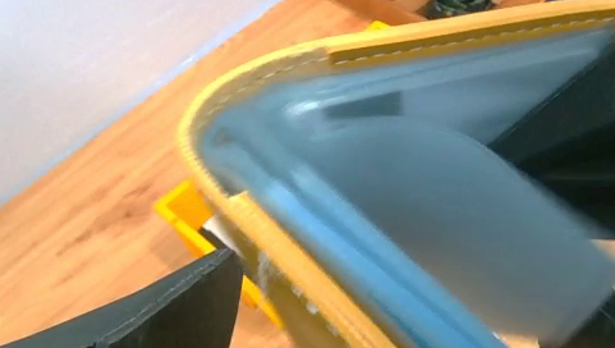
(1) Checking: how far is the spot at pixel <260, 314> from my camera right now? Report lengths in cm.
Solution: 57.2 cm.
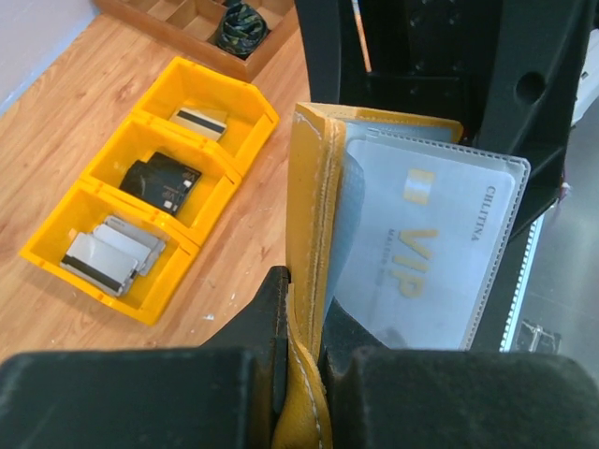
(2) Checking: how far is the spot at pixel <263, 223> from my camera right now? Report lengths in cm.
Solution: 60.3 cm.
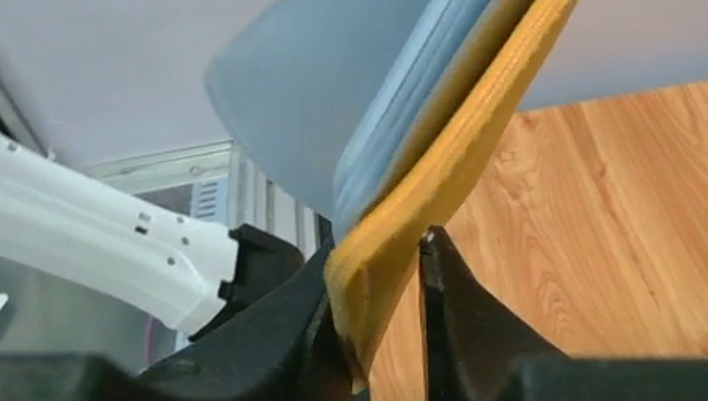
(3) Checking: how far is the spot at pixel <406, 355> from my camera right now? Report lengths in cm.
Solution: 58.5 cm.
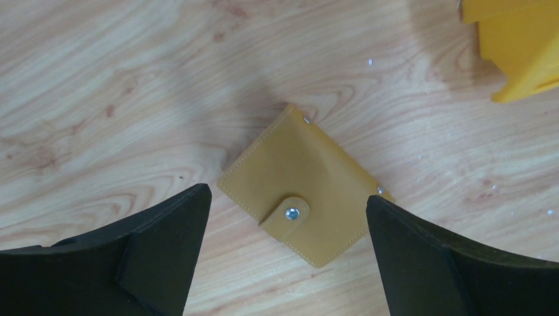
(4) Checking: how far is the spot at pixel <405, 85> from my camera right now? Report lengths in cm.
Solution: 19.3 cm.
